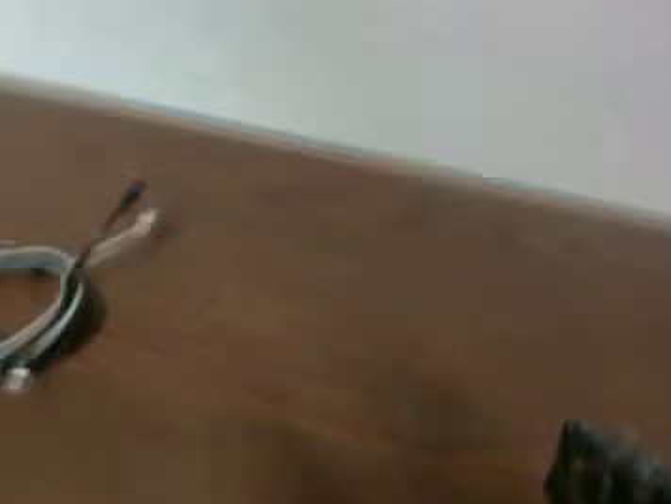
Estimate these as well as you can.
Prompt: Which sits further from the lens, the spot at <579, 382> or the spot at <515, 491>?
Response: the spot at <579, 382>

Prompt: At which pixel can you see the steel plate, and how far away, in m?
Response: No steel plate in view, so I can't say.

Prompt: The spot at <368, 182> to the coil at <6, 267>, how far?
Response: 0.351 meters

